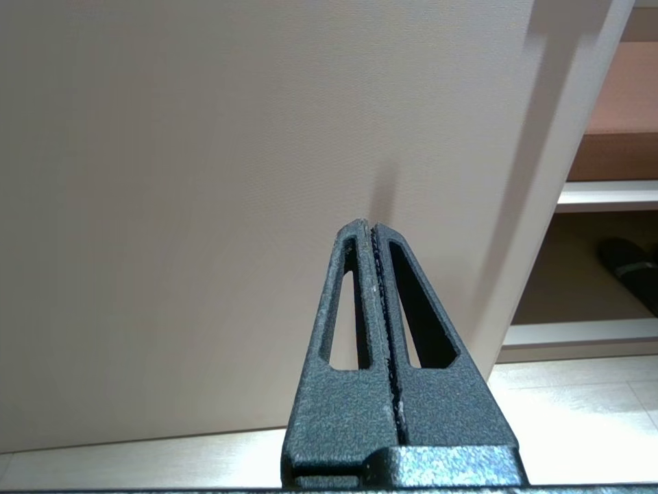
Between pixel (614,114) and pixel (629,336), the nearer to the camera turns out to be pixel (614,114).
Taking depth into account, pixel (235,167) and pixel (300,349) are 32.7 cm apart.
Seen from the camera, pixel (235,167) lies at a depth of 48.7 cm.
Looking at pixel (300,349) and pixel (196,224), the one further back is pixel (300,349).
